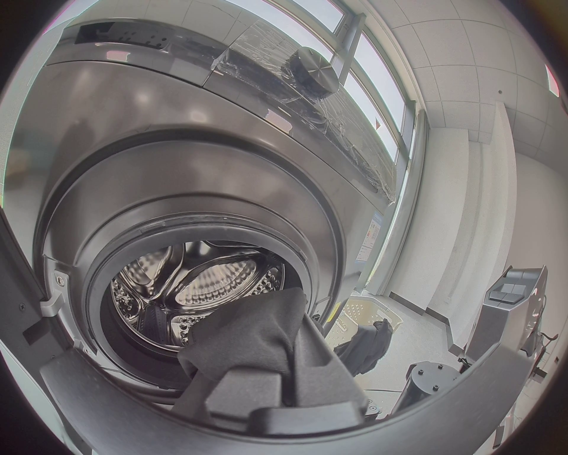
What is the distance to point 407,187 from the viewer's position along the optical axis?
1652 mm

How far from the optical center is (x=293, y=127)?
13.2 cm

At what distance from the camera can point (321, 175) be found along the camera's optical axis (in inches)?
6.70

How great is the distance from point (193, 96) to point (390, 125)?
2.022m

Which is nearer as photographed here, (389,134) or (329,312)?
(329,312)

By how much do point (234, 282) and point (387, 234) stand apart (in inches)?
75.13

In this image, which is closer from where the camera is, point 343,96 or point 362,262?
point 343,96

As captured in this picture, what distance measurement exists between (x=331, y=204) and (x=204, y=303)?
1.655 feet

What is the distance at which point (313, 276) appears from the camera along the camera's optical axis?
23.7cm

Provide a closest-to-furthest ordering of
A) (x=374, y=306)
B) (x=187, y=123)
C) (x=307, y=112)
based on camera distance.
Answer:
(x=187, y=123), (x=307, y=112), (x=374, y=306)

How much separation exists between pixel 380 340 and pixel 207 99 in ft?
2.513

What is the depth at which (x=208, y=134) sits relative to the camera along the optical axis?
0.101 m

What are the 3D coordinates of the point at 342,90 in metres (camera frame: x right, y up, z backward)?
(0.081, 0.187, -0.159)

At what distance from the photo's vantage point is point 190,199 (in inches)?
4.55

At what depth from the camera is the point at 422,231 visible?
1568 millimetres

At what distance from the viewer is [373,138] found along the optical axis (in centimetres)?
21.6

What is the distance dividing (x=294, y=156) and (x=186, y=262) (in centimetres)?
40.4

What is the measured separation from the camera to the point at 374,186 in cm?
23.7

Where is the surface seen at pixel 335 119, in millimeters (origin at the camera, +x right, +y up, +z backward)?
(61, 124, -150)

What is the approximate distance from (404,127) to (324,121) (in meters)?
2.406

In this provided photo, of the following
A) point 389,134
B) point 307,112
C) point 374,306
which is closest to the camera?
point 307,112

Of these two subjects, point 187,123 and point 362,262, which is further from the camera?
point 362,262

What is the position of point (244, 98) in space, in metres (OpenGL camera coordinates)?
(-0.032, 0.105, -0.101)
